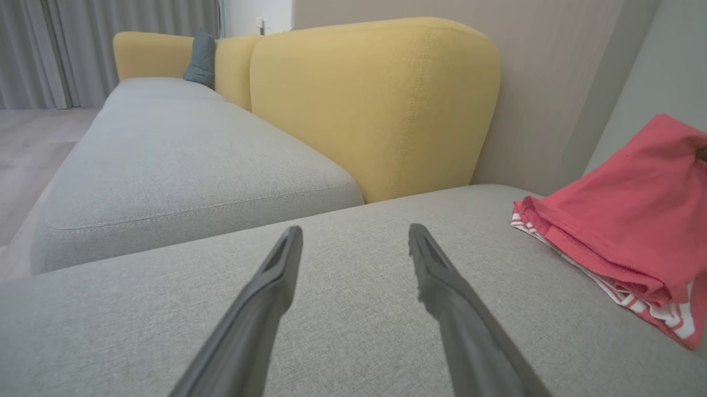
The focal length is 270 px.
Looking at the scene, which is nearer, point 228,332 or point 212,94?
point 228,332

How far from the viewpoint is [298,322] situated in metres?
0.194

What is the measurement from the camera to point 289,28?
1.545 m

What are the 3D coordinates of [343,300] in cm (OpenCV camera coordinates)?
(-0.8, 7.3, 21.7)

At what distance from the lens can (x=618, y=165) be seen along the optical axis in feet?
0.945

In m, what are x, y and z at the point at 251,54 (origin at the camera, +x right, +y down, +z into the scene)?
(-0.504, -0.767, 1.308)

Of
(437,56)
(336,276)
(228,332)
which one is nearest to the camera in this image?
(228,332)

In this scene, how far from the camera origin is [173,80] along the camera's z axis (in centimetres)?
184.5

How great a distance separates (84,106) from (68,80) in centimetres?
24.8

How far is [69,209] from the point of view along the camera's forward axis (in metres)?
0.360

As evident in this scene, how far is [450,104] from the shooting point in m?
0.548

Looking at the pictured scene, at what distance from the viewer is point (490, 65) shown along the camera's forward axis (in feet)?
1.918

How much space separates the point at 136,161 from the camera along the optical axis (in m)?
0.475

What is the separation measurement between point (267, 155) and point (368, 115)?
0.241 m

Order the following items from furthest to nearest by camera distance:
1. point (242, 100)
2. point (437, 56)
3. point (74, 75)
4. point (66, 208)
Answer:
point (74, 75) → point (242, 100) → point (437, 56) → point (66, 208)

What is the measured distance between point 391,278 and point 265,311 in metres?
0.186

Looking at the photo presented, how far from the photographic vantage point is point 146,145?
551 mm

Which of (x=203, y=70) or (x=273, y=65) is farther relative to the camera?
(x=203, y=70)

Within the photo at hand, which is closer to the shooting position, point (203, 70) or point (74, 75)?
point (203, 70)

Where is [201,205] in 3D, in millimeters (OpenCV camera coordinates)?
(-241, -8, 424)

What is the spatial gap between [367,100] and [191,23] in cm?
319.9

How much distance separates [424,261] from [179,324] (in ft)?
0.608

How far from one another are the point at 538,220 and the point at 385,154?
327 mm
